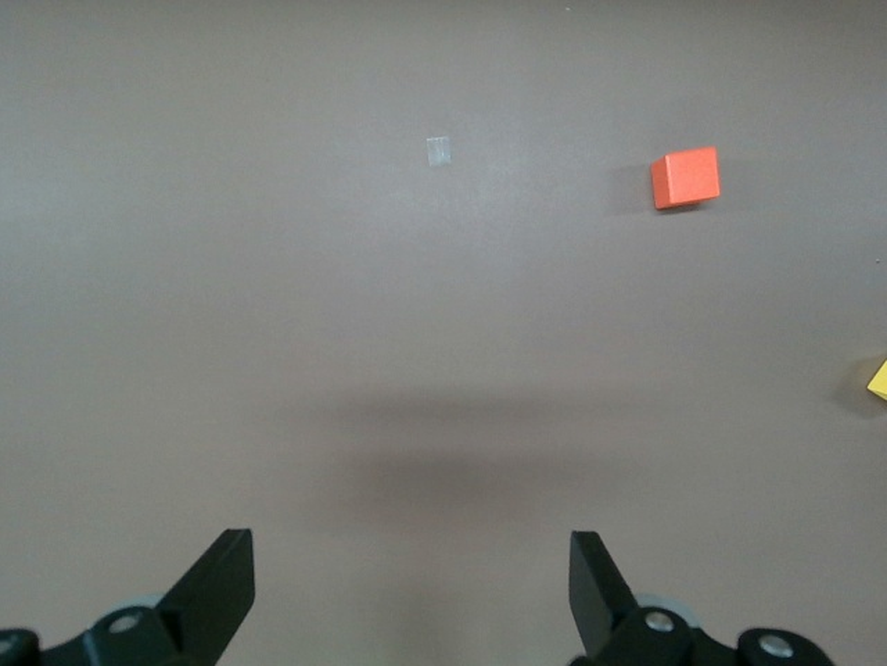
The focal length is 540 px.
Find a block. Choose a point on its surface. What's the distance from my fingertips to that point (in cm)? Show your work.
Where the fingertips would meet: pixel (414, 542), depth ~ 16.4 cm
Block: pixel (685, 176), depth ~ 52.8 cm
Ahead = object depth - fingertip depth = 52.8 - 16.4 = 36.4 cm
Right of the fingertips ~ 24.5 cm
Down from the fingertips ~ -22.3 cm
Straight-line distance = sqrt(ahead**2 + right**2 + down**2) = sqrt(36.4**2 + 24.5**2 + (-22.3)**2) = 49.2 cm
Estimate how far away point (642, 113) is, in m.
0.567
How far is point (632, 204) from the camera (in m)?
0.579
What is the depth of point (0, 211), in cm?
61.6
